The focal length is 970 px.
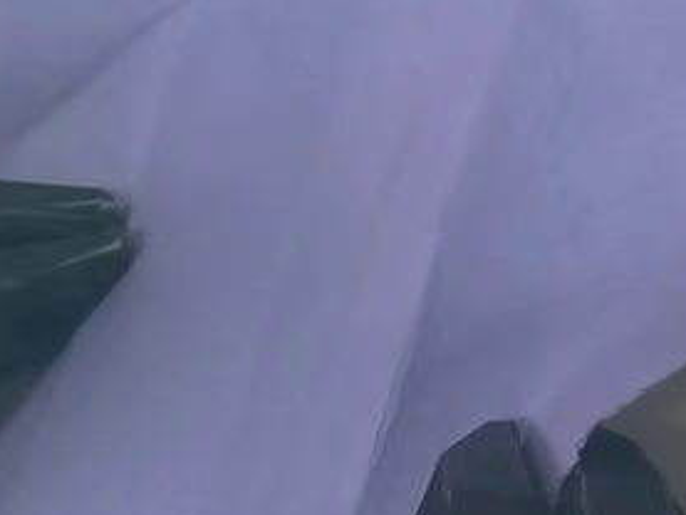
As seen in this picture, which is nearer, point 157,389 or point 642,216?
point 642,216

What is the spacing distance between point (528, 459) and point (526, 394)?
0.58 inches

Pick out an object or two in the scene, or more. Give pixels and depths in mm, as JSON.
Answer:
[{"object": "paper", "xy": [474, 129], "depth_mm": 109}]

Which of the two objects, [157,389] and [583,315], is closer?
[583,315]

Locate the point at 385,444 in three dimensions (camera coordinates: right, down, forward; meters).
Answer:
(0.005, 0.021, 0.107)

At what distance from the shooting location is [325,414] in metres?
0.12

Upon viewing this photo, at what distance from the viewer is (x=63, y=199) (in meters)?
0.15

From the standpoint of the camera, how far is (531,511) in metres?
0.07

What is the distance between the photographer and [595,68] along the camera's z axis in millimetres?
102

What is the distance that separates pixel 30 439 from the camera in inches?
6.14

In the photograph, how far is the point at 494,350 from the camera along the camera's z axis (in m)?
0.10

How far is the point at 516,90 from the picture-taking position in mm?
107

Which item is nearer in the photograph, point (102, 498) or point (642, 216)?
point (642, 216)

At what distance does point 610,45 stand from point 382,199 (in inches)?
1.26

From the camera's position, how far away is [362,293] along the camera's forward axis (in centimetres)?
11.6

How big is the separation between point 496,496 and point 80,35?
12.7 centimetres

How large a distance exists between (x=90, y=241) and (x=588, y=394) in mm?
82

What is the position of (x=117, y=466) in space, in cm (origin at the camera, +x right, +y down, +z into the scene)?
(-3.2, 3.0, 14.2)
